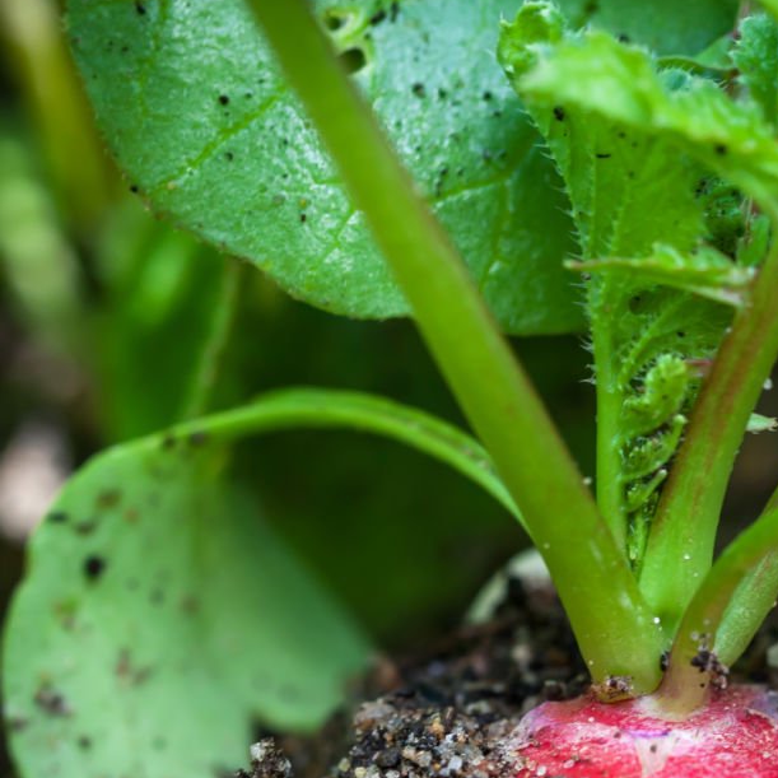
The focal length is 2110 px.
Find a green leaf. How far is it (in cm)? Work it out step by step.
Position in the image: (644, 229)
Edges: (625, 46), (637, 562)
Span in pixels = sqrt((637 - 625)^2 + (562 - 46)^2) = 516 px
Real span ≈ 3.8 cm
Depth = focal length * real span / span in pixels = 2110 * 3.8 / 516 = 15.5 cm
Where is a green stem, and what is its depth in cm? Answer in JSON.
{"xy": [776, 299], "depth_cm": 14.9}
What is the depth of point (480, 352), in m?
0.144
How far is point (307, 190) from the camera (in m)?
0.167
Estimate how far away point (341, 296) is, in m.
0.169
